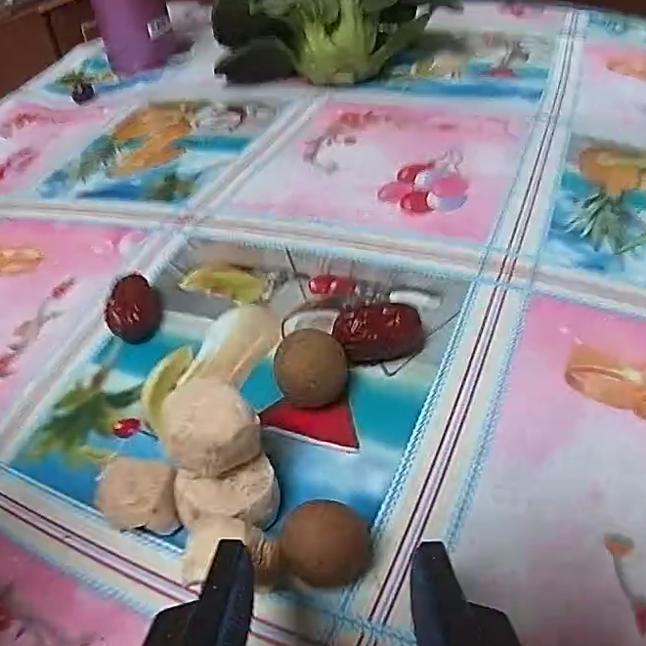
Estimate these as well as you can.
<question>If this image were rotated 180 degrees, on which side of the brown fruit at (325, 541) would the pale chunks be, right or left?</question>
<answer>right</answer>
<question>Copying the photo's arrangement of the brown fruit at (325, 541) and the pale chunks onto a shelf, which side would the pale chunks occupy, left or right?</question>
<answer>left</answer>
